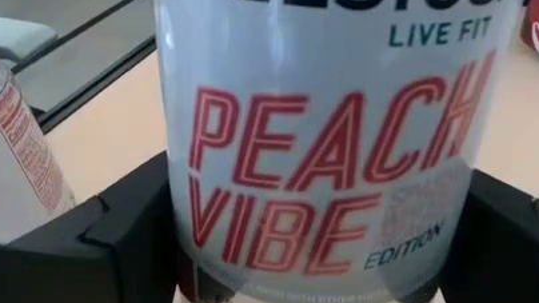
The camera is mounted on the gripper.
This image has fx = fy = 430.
> Would you say the label near (330, 132) is less than 3 cm from the gripper's fingertips? Answer yes or no.
no
